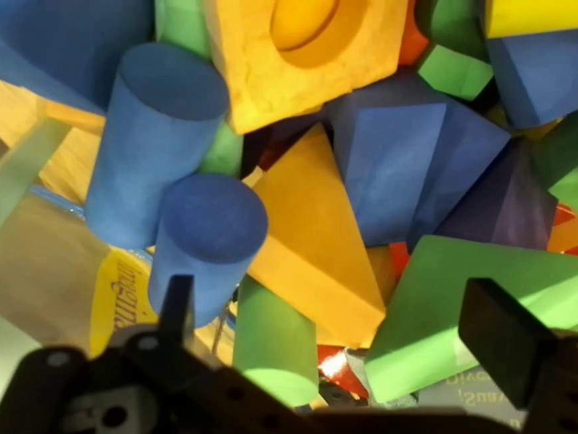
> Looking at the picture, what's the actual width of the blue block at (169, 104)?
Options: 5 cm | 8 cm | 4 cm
4 cm
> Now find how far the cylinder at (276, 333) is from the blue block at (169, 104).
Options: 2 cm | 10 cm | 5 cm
10 cm
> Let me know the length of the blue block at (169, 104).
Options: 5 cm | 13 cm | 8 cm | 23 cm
8 cm
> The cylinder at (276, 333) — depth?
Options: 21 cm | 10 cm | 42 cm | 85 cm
21 cm
